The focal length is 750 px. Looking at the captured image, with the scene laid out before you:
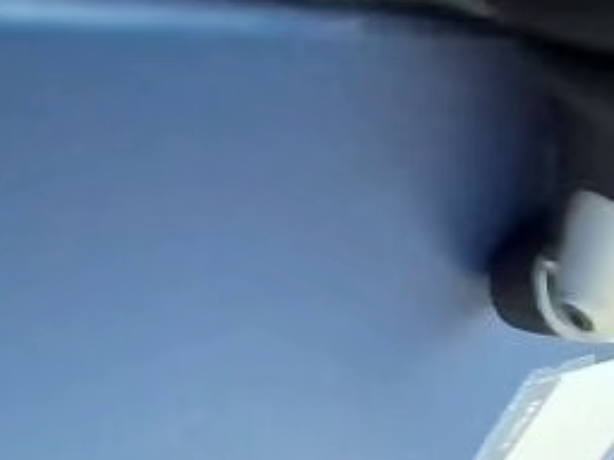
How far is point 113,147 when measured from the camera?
62 millimetres

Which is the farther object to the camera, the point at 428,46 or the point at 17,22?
the point at 428,46

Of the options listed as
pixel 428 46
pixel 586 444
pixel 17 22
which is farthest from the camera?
pixel 586 444

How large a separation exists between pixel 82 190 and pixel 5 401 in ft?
0.080

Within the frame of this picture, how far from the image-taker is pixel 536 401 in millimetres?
139

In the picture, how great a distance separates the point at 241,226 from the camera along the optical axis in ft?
0.245

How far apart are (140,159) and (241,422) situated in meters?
0.044

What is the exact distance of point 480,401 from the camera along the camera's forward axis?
0.126 metres

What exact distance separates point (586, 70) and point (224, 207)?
3.6 centimetres

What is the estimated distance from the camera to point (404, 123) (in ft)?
0.256

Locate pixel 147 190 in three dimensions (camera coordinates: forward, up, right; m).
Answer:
(0.066, 0.004, -0.014)

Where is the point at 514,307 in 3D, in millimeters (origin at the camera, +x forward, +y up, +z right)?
(101, -10, 27)

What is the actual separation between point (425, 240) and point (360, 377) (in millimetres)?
23

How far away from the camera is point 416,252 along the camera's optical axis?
0.302ft

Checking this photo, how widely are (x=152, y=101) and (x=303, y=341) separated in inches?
1.60

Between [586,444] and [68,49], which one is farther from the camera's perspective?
[586,444]

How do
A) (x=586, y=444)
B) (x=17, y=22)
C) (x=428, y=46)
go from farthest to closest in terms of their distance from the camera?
(x=586, y=444) > (x=428, y=46) > (x=17, y=22)

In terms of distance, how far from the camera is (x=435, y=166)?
85 mm

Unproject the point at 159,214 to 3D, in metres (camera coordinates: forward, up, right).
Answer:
(0.068, 0.002, -0.014)

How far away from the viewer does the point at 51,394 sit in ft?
0.243

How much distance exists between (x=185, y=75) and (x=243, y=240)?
0.020 metres

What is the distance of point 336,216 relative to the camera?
0.081m
